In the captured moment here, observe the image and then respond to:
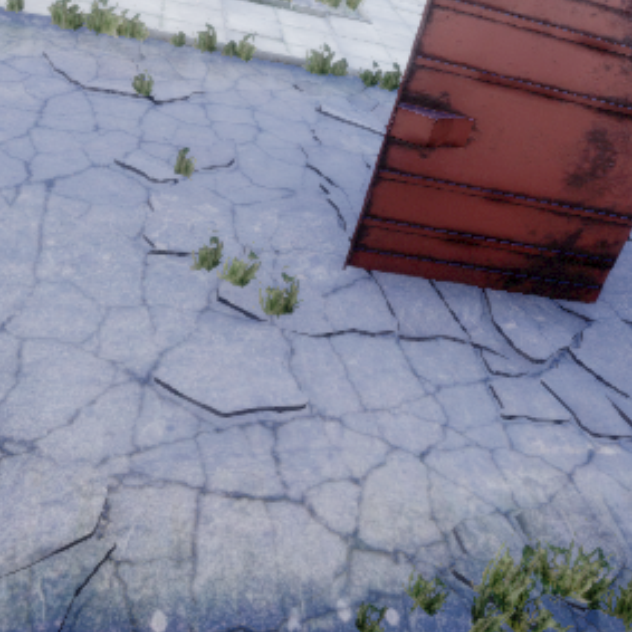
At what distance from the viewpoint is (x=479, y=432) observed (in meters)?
5.50

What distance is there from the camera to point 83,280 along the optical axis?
583 cm

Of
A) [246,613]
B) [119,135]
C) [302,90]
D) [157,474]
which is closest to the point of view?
[246,613]

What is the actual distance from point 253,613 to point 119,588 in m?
0.70

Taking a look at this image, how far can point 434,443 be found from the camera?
17.4 feet

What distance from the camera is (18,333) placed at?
5.26m

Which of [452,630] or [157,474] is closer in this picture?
[452,630]

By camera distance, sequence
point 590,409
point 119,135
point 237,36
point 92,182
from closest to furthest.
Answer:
point 590,409 → point 92,182 → point 119,135 → point 237,36

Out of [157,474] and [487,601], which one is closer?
[487,601]

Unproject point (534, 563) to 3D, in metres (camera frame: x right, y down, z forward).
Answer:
(1.29, 1.40, 4.33)

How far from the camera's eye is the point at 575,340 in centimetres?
672

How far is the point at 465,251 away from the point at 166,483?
137 inches

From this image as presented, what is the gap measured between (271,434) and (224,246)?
2160 millimetres

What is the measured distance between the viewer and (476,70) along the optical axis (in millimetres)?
5512

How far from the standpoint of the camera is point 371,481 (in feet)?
16.2

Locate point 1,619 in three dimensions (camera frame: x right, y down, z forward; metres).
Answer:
(-1.43, 1.36, 3.82)

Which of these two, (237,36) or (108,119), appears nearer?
(108,119)

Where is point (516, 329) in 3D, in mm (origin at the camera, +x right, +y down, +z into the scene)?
(1855, 90, 6479)

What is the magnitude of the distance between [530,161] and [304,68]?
18.7ft

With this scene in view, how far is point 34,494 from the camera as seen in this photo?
435 centimetres

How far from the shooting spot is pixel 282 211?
7.27 m

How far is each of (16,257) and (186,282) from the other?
1.29m

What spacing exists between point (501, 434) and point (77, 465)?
9.70 ft
